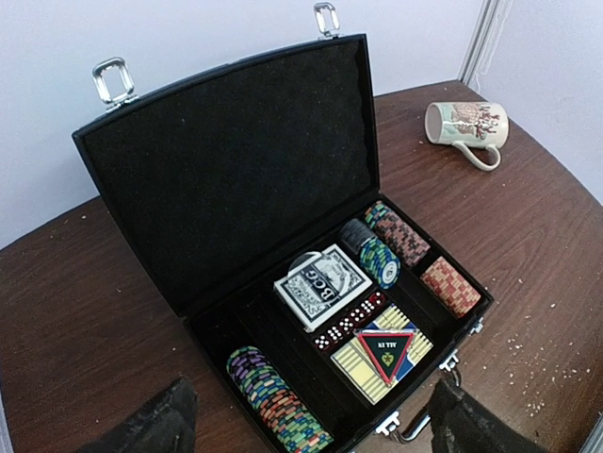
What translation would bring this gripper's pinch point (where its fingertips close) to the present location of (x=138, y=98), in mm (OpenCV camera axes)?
(-129, -155, 105)

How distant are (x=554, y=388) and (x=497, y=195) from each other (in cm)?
32.3

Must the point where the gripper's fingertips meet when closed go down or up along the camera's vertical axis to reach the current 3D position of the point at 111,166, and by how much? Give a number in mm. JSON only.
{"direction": "up", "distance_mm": 106}

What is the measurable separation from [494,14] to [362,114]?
1.996 ft

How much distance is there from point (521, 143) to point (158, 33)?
71.9 centimetres

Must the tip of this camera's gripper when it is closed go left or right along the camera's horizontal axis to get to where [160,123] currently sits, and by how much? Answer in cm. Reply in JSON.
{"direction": "left", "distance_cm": 11.8}

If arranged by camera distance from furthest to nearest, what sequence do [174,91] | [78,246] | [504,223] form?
[504,223], [78,246], [174,91]

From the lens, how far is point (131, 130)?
20.8 centimetres

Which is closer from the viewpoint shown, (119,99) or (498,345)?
(119,99)

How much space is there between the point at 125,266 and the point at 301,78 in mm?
313

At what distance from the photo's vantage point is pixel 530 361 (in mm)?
319

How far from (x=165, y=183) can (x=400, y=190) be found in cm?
34.1

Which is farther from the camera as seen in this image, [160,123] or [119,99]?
[160,123]

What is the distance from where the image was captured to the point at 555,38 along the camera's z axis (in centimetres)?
47.4

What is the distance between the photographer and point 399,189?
46.7 centimetres

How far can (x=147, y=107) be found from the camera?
0.208m

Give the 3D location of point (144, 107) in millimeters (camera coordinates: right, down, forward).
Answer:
(-126, -98, 206)

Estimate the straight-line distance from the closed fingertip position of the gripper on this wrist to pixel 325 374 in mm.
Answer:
220

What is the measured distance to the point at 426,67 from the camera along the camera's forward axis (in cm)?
64.9

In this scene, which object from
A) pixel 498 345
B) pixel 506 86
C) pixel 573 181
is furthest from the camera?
pixel 506 86

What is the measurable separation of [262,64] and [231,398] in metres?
0.310

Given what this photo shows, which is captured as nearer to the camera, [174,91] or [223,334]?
[174,91]

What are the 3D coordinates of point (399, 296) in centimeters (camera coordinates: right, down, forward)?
(10.6, 7.2, 35.8)

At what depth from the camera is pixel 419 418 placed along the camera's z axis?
11.10 inches

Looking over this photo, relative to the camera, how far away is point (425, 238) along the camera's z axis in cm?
38.0

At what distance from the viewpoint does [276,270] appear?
344mm

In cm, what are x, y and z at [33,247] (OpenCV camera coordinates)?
(-43.6, 1.9, 37.0)
